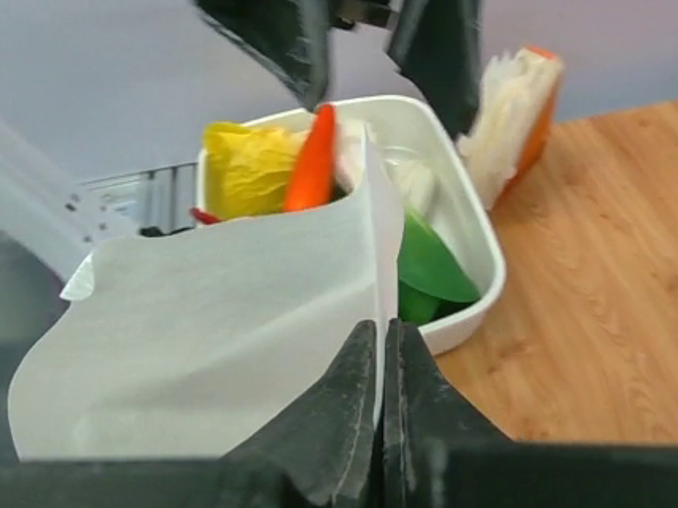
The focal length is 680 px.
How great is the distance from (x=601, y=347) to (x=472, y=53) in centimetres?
46.4

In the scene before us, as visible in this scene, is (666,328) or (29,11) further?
(29,11)

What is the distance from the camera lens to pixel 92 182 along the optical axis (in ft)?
2.95

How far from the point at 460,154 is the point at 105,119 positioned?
1.412ft

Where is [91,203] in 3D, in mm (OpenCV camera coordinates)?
(-191, -39, 543)

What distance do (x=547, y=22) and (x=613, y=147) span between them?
0.571 ft

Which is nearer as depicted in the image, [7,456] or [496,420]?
[496,420]

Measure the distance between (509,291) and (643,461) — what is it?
2.206 ft

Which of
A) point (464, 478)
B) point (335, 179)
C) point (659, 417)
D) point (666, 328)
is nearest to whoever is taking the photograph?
point (464, 478)

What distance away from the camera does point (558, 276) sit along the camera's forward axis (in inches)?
27.13

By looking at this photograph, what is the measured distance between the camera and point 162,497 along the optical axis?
34 mm

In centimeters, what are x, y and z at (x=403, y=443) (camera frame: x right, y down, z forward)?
(0.8, 2.3, 8.1)

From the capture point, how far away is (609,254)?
2.294 ft

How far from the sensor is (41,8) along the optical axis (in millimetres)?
737

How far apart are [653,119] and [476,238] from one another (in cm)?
35.7

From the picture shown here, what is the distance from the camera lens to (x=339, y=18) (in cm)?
28.4

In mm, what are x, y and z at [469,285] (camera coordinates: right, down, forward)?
(120, 29, 610)

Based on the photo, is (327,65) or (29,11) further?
(29,11)

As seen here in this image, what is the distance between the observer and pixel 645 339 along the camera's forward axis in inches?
24.48

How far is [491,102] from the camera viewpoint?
0.69 m

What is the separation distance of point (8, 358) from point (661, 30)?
0.86 meters

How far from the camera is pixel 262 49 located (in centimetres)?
23.4

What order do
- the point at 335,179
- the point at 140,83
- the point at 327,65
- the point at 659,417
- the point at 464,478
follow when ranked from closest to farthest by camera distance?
the point at 464,478 < the point at 327,65 < the point at 659,417 < the point at 335,179 < the point at 140,83
